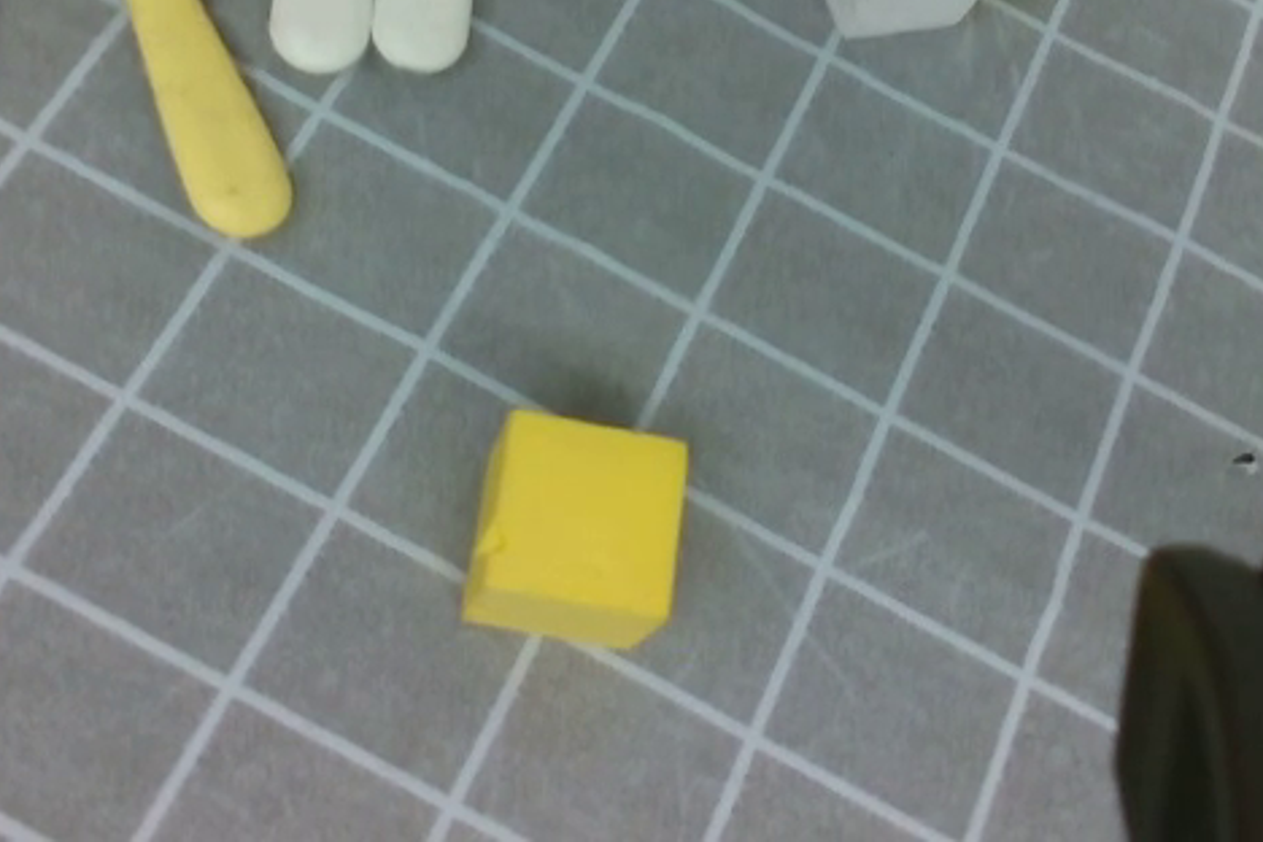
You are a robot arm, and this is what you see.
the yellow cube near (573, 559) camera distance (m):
0.309
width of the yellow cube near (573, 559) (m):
0.038
